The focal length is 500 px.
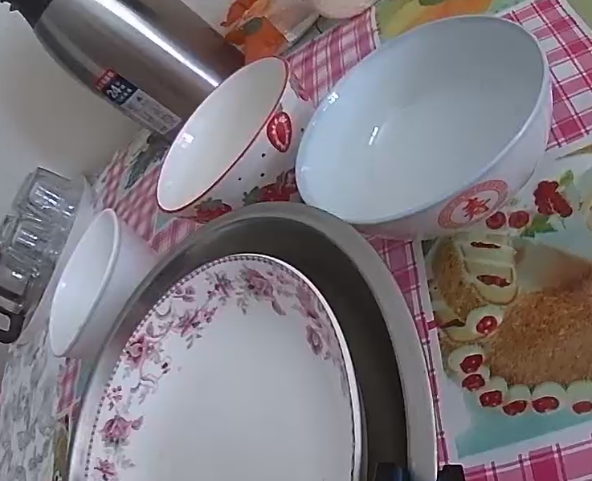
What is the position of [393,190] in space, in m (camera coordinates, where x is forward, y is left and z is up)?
(0.208, -0.041, 0.022)

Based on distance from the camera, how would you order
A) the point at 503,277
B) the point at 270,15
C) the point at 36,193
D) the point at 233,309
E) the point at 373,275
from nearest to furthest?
the point at 373,275 → the point at 503,277 → the point at 233,309 → the point at 270,15 → the point at 36,193

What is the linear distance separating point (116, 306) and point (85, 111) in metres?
0.468

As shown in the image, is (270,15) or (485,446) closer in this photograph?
(485,446)

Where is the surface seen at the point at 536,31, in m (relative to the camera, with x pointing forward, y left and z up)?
(0.242, -0.127, 0.127)

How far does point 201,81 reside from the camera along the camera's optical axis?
0.476 m

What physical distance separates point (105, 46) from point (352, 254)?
0.390 metres

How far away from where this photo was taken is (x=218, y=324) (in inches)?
9.13

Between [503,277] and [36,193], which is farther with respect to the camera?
[36,193]

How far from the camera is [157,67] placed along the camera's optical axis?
0.452 metres

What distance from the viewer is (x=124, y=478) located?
0.230 m

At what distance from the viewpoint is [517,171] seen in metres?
0.154

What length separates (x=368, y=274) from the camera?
150mm

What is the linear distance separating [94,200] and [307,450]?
1.979ft

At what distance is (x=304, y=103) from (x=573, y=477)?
22.8 cm

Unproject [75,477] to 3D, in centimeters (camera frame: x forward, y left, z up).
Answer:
(23.3, 13.0, -12.0)

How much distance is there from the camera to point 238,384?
0.707ft

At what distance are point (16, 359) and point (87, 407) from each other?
0.540m

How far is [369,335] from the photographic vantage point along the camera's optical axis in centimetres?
14.3

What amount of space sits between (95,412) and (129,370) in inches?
1.29

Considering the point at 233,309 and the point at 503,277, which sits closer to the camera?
the point at 503,277

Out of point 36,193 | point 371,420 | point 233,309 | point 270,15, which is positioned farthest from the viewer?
point 36,193

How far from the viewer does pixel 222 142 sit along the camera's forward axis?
34.7 centimetres
